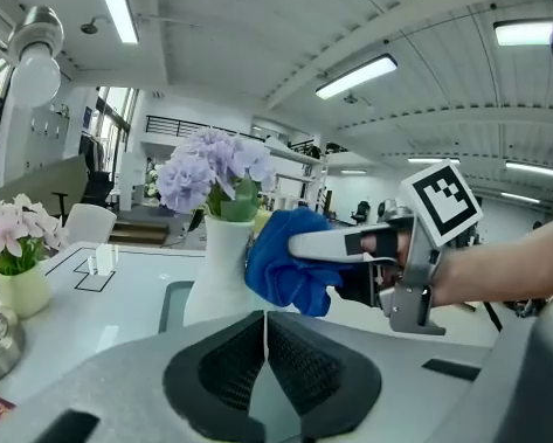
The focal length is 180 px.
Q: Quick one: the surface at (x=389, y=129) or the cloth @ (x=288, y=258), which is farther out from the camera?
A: That's the surface at (x=389, y=129).
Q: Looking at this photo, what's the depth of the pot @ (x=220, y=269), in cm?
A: I'd say 19.7 cm.
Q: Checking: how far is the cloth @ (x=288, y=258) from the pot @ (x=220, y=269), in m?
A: I'd say 0.081 m.
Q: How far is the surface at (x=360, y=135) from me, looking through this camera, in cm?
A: Approximately 369.4 cm.
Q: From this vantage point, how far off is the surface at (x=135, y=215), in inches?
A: Depth: 103.6 in.
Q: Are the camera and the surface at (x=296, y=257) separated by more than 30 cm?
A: no
